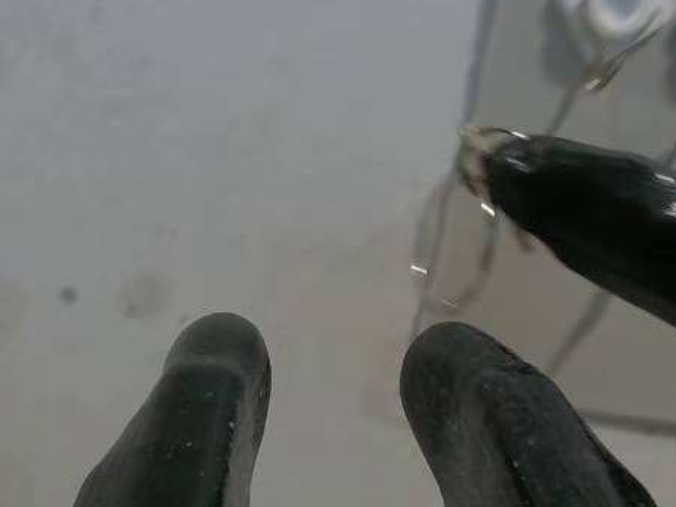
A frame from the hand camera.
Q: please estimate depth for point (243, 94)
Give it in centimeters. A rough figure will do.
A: 30cm
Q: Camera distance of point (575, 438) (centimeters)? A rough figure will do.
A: 7cm
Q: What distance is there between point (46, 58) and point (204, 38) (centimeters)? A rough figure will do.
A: 8cm
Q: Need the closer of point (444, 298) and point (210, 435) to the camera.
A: Point (210, 435)
